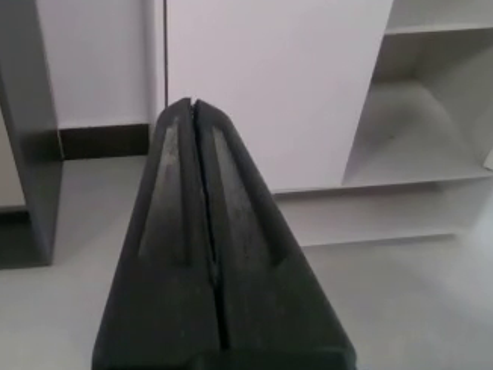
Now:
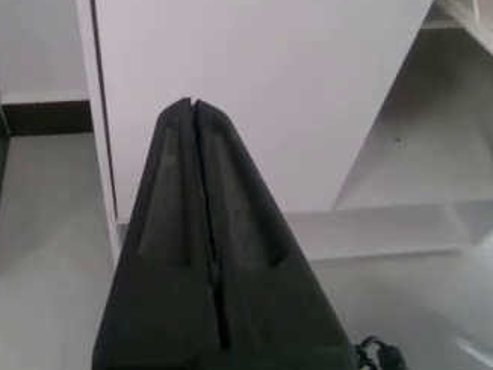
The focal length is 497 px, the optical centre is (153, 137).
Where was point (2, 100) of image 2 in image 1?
[60, 125]
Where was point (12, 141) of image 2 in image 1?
[65, 164]
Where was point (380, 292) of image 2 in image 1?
[391, 269]
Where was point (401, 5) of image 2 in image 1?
[375, 4]
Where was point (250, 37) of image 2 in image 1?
[271, 30]
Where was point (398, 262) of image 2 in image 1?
[405, 246]
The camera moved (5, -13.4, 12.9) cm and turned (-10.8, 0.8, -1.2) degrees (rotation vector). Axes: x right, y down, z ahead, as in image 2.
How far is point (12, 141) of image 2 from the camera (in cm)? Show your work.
Match in image 1: (65, 164)
Lens distortion: small
With the camera's turn undone = (65, 164) rotated by (10.8, -0.8, 1.2) degrees = (58, 68)
Shift in y = 68 − 141 = -73 px
Pixels from centre = 68 − 137 = -69 px
Depth = (focal length × move down − pixels from centre × move ahead) ÷ shift = (497 × (-13.4) − (-69) × 12.9) ÷ (-73) = (-6659.8 − (-890.1)) ÷ (-73) = -5769.7 ÷ (-73) = 79.0 cm
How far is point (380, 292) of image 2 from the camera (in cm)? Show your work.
Match in image 1: (391, 269)
Lens distortion: small
With the camera's turn undone = (391, 269) rotated by (10.8, -0.8, 1.2) degrees = (373, 177)
Shift in y = 177 − 292 = -115 px
Pixels from centre = 177 − 137 = 40 px
Depth = (focal length × move down − pixels from centre × move ahead) ÷ shift = (497 × (-13.4) − 40 × 12.9) ÷ (-115) = (-6659.8 − 516) ÷ (-115) = -7175.8 ÷ (-115) = 62.4 cm
